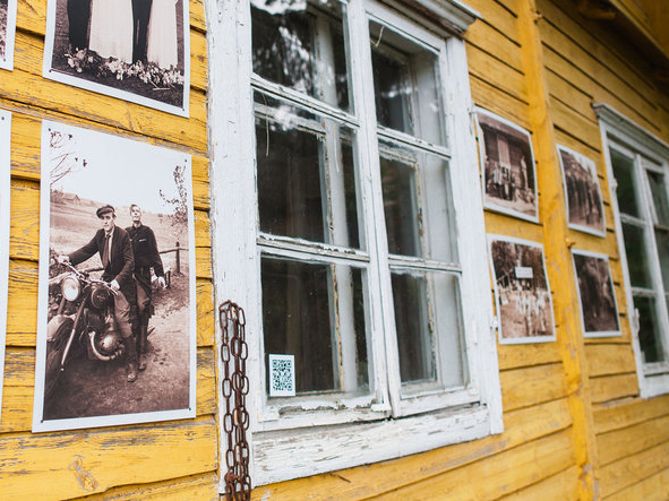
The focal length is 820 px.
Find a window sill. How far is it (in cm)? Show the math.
Pixel: (360, 443)
Edge pixels: (251, 461), (489, 421)
Size in pixels = √((489 − 251)² + (461 − 421)²) = 241 px
Actual size ≈ 59.4 cm
Distance = focal length × actual size / size in pixels = 820 × 59.4 / 241 = 202.1 cm
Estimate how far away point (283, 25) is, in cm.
229.8
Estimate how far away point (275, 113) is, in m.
2.138
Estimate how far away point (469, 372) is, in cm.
257.0
